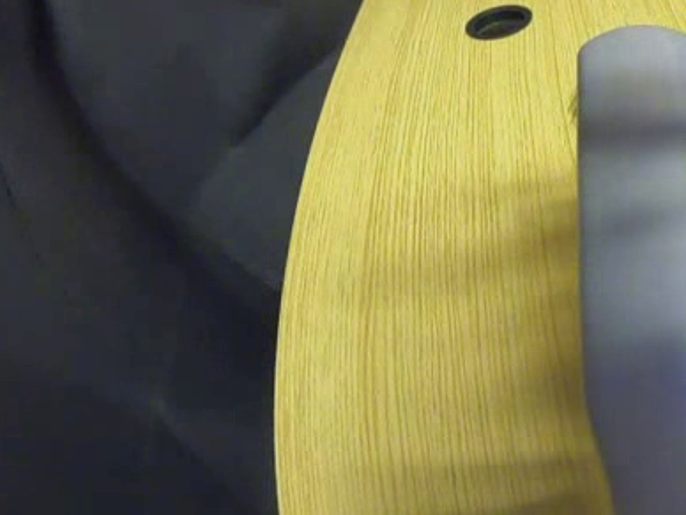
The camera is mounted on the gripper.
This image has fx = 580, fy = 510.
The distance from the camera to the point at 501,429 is 170 millimetres.
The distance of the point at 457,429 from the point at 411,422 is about 18 millimetres.
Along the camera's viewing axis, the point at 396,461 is 184 millimetres out.
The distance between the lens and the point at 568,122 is 228 millimetres.
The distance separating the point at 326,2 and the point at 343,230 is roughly 228 millimetres.
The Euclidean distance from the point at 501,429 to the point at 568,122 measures 152 millimetres.
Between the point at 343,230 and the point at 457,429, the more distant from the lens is the point at 343,230.
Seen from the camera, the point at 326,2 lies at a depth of 380 millimetres.
